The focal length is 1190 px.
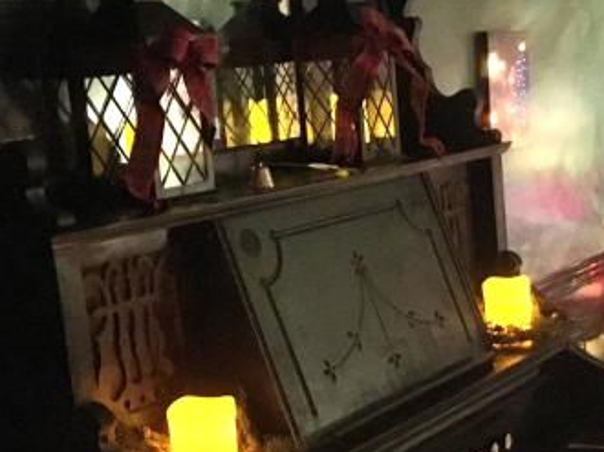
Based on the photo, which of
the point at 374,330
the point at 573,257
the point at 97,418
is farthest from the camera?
the point at 573,257

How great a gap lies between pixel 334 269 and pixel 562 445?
77 cm

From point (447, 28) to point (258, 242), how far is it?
1342mm

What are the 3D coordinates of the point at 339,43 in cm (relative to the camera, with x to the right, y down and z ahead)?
(7, -35, 230)

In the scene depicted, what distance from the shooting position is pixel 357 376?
78.2 inches

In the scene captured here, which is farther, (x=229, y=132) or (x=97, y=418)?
(x=229, y=132)

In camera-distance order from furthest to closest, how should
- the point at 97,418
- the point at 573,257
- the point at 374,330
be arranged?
the point at 573,257 > the point at 374,330 > the point at 97,418

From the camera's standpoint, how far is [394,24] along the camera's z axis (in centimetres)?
241

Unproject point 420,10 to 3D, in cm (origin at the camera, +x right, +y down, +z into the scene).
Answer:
(29, -53, 297)

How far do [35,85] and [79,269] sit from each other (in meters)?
0.33

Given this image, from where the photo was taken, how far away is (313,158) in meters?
2.34

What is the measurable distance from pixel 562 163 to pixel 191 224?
6.69 ft

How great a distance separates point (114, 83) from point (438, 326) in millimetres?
778

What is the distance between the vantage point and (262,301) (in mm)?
1887

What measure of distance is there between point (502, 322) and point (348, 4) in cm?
73

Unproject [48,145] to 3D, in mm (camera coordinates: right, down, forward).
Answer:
(-381, -119, 1839)

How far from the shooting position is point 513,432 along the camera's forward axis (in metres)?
2.35

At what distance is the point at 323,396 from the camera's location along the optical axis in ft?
6.25

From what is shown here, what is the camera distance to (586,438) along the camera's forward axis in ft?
8.22

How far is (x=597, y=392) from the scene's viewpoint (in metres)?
2.51

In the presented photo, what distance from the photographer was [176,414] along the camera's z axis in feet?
5.54

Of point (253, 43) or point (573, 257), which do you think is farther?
point (573, 257)
